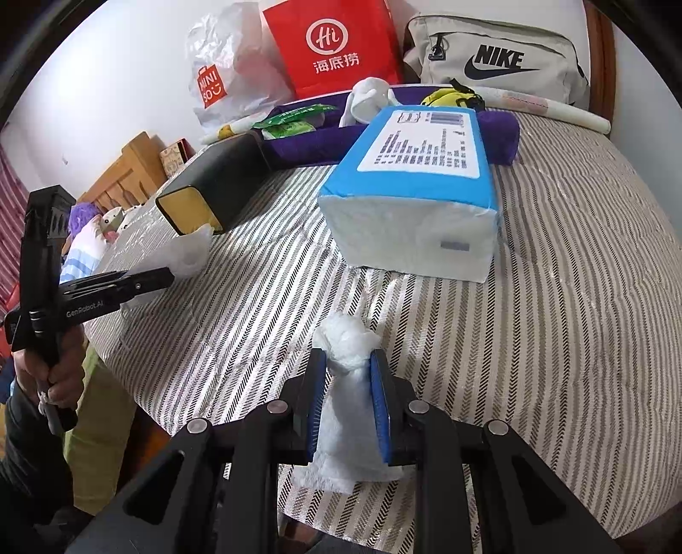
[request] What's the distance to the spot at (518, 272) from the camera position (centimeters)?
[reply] It's about 14 centimeters away.
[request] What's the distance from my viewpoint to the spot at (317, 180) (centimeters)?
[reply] Looks like 26 centimeters.
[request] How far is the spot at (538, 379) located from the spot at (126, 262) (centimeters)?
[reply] Around 48 centimeters.
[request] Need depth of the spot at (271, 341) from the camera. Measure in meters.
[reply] About 0.15 meters.
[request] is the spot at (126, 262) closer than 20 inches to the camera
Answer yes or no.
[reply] Yes
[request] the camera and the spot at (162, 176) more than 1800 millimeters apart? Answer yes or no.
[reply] No
